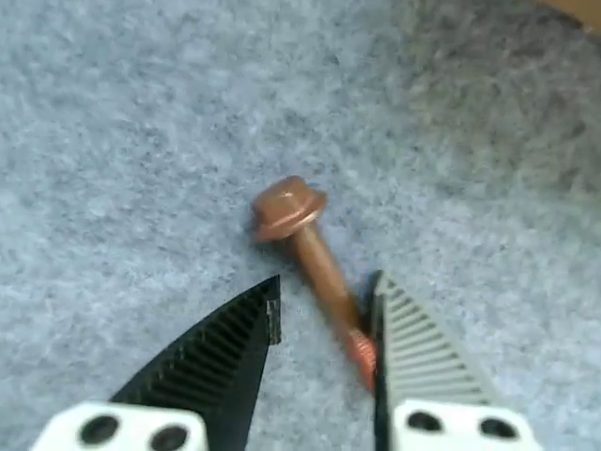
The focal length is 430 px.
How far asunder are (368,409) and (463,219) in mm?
64

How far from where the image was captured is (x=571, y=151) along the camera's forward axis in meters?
0.111

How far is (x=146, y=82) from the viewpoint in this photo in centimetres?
10.2

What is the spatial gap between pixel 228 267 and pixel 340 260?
0.031 metres

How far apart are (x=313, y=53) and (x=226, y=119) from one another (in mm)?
26

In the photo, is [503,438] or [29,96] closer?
[503,438]

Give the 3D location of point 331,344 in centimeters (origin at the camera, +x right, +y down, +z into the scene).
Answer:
(1.1, 3.6, 12.3)

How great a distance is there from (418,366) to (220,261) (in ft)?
0.185

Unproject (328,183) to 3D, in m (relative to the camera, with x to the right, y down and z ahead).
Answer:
(0.009, -0.010, 0.111)

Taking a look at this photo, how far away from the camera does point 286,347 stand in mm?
123

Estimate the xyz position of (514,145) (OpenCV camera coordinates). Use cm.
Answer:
(5.7, -2.0, 11.0)

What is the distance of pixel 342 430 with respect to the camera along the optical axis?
131 millimetres

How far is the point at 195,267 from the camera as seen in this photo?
11.6 centimetres

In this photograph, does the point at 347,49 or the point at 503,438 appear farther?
the point at 347,49

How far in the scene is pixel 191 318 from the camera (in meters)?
0.119

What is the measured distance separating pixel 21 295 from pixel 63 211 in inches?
1.07

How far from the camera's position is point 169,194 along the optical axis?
110 mm

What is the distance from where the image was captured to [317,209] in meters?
0.108

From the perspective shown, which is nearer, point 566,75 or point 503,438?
point 503,438

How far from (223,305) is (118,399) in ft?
0.116

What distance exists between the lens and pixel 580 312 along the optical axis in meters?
0.124
